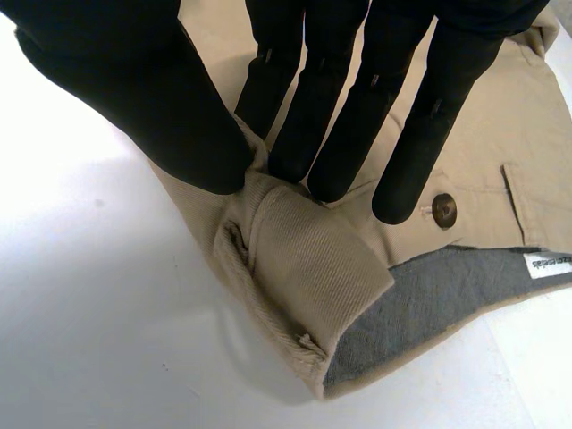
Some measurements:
Estimate the camera's range to the spot at x=40, y=138.
a. 13.1 centimeters
b. 21.2 centimeters
a
Could you tell me how far apart the spot at x=154, y=367 and the spot at x=74, y=239 really are?
a. 8.1 centimeters
b. 5.3 centimeters
b
How far away does the spot at x=262, y=381 sit from the point where this was shot?
a. 13.0 centimeters
b. 3.8 centimeters
c. 7.0 centimeters
a
Is the separation between the spot at x=295, y=109 and the camera under 9.9 centimeters?
a. No
b. Yes
a
Determine whether the spot at x=138, y=224 is located at a distance greater than 7 centimeters from the camera.
a. Yes
b. No
a
